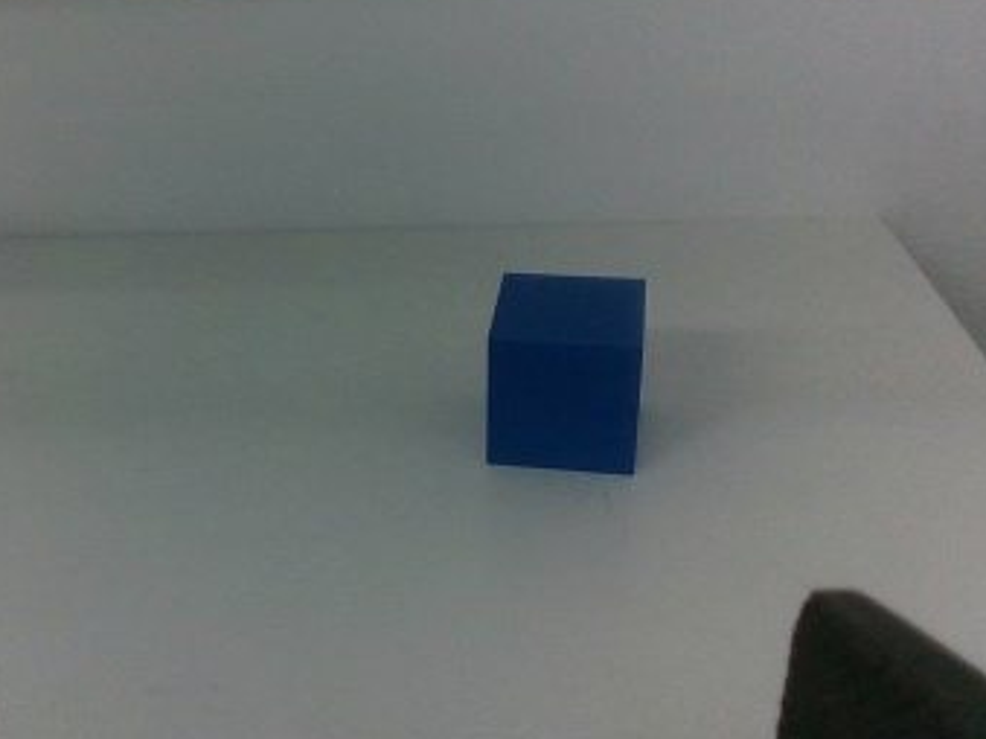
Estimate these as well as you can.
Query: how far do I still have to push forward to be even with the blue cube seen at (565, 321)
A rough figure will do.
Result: 31 cm
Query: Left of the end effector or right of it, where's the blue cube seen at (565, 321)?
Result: right
